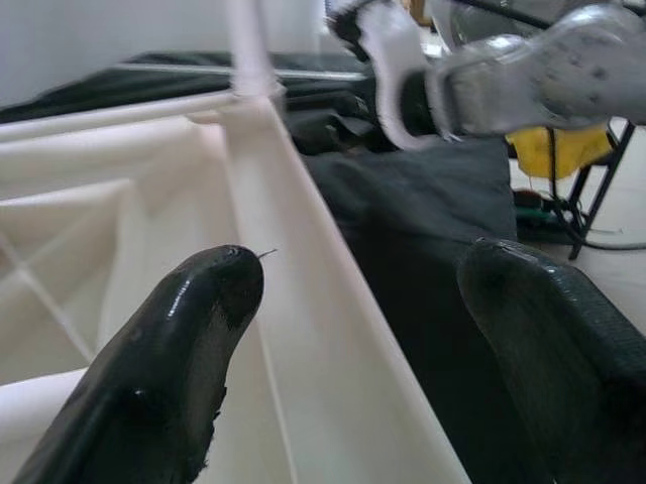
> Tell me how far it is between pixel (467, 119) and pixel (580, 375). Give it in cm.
Roughly 24.7 centimetres.
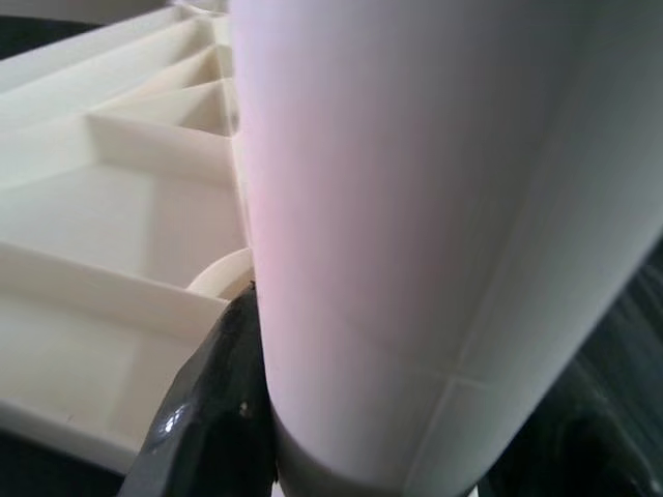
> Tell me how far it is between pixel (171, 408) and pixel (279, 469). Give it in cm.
Roughly 2.1 centimetres.
